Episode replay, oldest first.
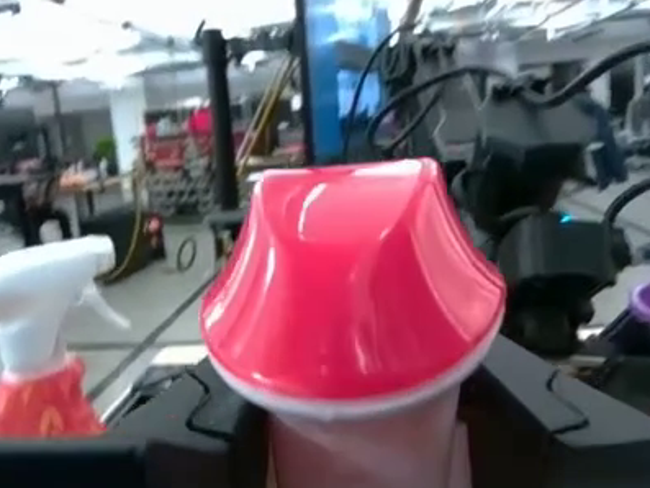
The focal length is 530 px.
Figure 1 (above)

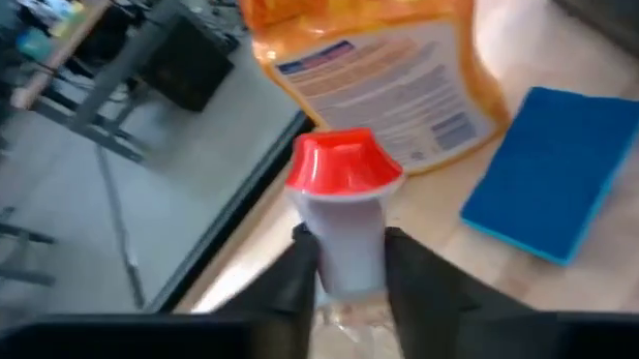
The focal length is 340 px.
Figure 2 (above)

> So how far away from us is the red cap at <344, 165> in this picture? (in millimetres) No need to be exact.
Roughly 90 millimetres from the viewpoint.
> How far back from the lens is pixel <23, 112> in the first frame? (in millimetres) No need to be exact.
Approximately 4269 millimetres.
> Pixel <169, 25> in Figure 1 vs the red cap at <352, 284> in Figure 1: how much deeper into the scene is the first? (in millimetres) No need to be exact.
4344 millimetres more distance.
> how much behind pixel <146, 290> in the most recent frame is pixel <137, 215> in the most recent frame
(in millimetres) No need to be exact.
477 millimetres more distance.
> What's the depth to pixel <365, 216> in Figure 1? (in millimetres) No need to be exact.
That's 69 millimetres.
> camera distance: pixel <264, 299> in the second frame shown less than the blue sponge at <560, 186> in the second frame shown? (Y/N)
Y
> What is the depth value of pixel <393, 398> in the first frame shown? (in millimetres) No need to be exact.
63 millimetres or so.
